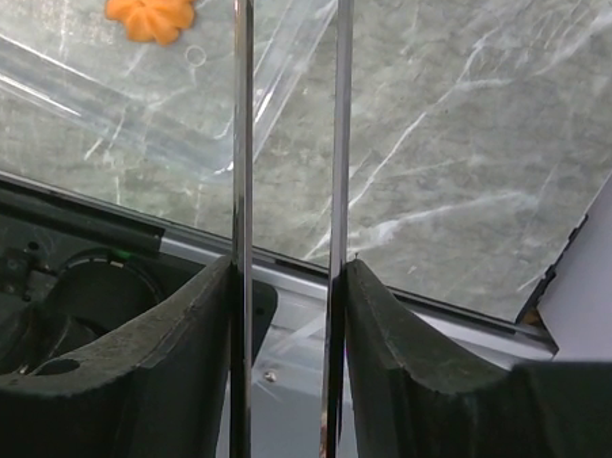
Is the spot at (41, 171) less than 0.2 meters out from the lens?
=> No.
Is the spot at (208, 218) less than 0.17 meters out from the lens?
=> No.
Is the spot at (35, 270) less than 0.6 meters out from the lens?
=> Yes.
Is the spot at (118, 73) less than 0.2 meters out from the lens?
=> No.
